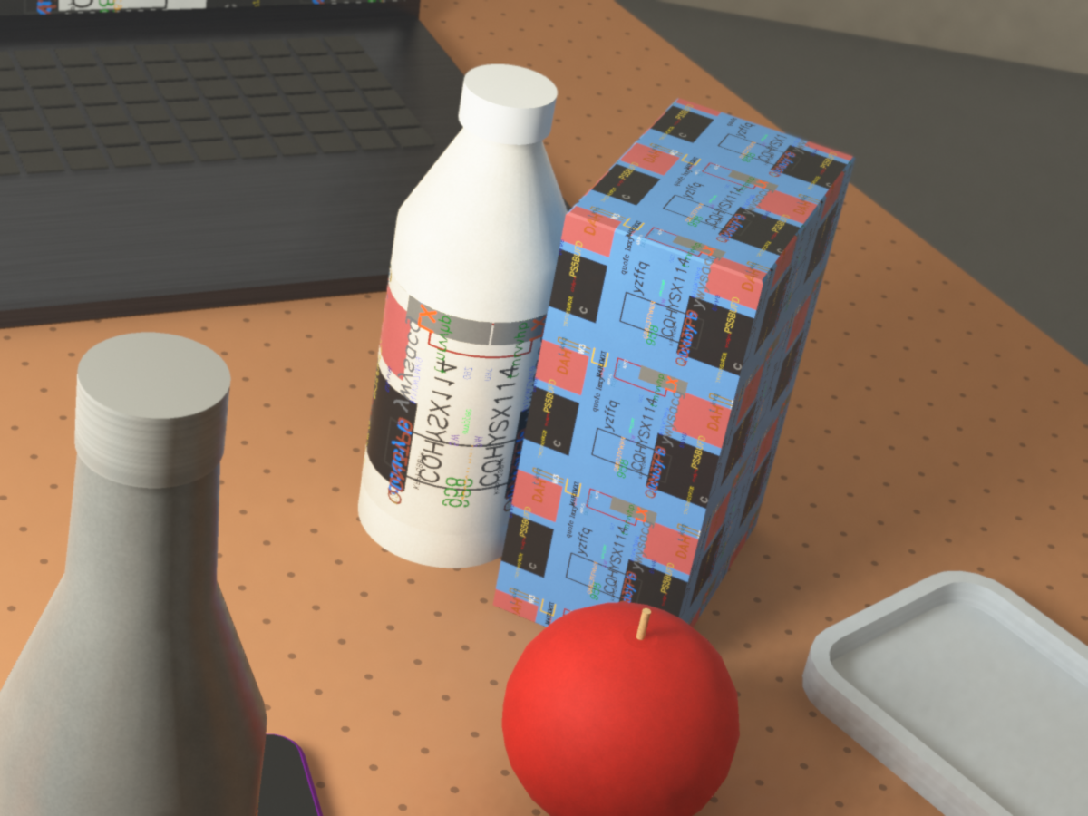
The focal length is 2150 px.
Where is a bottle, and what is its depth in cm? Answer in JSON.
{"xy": [464, 329], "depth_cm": 70.1}
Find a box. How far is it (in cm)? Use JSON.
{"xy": [668, 365], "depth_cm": 66.8}
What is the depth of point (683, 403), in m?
0.672
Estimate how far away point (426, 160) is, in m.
0.975
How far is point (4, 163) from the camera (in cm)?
91.3
